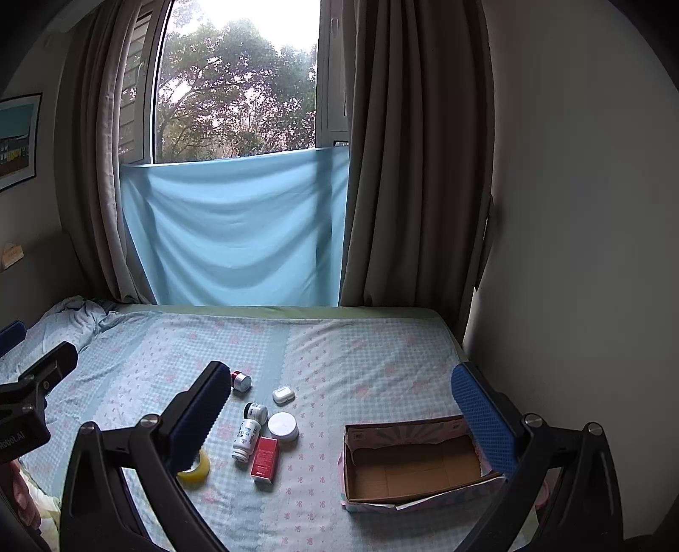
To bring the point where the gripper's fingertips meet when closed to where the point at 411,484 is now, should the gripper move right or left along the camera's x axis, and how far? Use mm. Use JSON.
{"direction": "right", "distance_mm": 151}

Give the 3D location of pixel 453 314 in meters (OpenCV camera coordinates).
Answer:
(0.486, 0.105, 1.038)

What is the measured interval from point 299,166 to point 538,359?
113.8cm

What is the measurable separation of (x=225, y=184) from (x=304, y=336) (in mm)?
754

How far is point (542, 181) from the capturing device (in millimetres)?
528

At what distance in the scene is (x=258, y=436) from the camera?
0.527 meters

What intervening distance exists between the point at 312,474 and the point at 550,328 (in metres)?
0.722

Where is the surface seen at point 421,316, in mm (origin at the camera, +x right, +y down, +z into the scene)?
(318, 104, 978)

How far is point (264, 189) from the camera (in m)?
1.039

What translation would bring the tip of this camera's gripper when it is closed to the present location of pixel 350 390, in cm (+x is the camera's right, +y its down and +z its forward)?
(2.8, 23.9, 54.8)

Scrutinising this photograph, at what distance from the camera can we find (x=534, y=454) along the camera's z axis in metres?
0.049

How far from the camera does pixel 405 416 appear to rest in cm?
59.3

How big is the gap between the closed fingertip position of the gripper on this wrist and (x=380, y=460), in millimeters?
502

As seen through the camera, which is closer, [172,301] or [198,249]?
[198,249]

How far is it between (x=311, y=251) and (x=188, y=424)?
3.726 ft

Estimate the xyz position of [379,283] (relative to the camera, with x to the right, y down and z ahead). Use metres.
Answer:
(0.160, -0.028, 1.035)

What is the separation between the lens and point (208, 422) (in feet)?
0.278

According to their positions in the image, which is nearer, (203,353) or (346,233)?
(203,353)

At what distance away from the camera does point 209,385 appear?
3.57 inches

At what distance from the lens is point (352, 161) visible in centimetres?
82.5

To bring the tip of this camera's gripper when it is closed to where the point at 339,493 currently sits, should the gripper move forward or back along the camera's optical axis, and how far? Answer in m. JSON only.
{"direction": "forward", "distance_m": 0.291}

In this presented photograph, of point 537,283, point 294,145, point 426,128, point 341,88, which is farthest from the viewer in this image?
point 294,145

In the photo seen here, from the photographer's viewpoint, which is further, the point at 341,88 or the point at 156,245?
the point at 156,245

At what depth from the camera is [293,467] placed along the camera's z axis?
1.557 ft

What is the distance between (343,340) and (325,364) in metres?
0.122

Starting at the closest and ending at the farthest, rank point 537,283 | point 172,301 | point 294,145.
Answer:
point 537,283 → point 294,145 → point 172,301

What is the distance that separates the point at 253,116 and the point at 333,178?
47.4 centimetres
